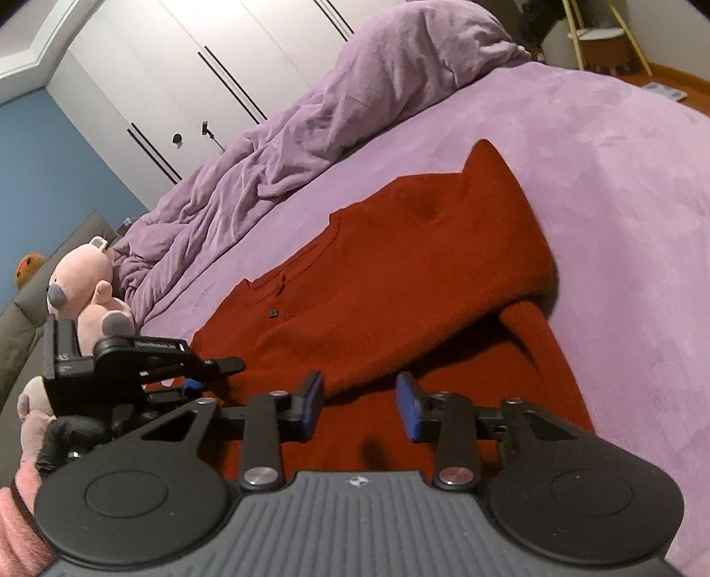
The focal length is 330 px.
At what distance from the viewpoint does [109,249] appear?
2.914ft

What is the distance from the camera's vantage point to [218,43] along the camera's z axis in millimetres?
1501

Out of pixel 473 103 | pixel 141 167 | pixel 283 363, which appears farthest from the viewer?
pixel 141 167

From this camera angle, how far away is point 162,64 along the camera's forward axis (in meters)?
1.517

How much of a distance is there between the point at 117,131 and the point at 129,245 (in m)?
1.716

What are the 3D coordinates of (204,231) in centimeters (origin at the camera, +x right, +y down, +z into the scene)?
(-40.4, -18.3, 78.5)

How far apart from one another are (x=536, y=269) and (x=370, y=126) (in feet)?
1.834

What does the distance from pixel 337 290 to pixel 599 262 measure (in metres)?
0.225

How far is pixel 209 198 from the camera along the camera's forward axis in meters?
0.884

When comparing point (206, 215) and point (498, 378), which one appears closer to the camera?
point (498, 378)

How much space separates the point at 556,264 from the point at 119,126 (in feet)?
9.259

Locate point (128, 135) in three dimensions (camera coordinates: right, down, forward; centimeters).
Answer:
(-175.5, -125.4, 181.5)

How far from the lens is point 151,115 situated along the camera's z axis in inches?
68.97

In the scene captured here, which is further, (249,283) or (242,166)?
(242,166)

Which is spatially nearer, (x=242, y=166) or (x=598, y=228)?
(x=598, y=228)

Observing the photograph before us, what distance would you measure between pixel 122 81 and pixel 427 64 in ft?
7.817

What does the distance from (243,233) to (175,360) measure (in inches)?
21.70

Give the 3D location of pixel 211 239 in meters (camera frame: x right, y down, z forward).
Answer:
(-0.375, -0.156, 0.772)

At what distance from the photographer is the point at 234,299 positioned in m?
0.472

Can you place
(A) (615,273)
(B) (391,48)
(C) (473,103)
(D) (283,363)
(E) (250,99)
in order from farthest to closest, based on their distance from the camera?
(E) (250,99) > (B) (391,48) > (C) (473,103) > (D) (283,363) > (A) (615,273)

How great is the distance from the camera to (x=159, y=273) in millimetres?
842

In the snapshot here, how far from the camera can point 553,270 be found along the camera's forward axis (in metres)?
0.175

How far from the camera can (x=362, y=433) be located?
174 mm
